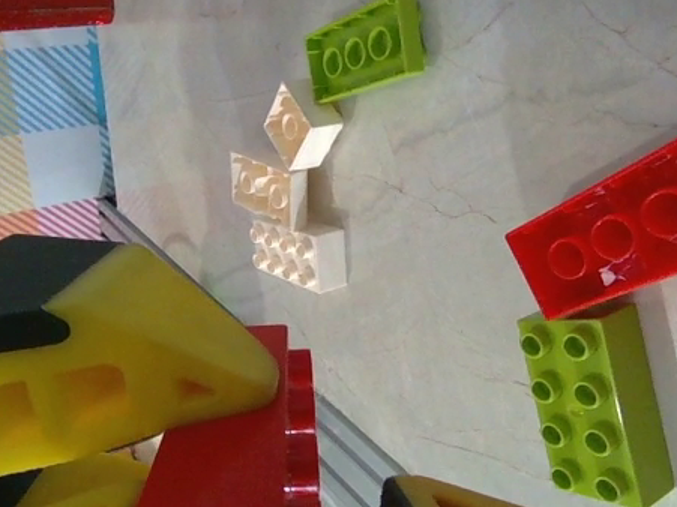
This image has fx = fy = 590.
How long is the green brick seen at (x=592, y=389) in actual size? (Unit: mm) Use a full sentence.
Measured along its longest side, the green brick seen at (x=592, y=389) is about 59mm.

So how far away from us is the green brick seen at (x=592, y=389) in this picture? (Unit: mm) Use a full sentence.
From the lens, the green brick seen at (x=592, y=389) is about 183mm away.

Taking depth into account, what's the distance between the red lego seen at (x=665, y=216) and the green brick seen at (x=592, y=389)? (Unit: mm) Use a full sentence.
The red lego seen at (x=665, y=216) and the green brick seen at (x=592, y=389) sit about 58mm from each other.

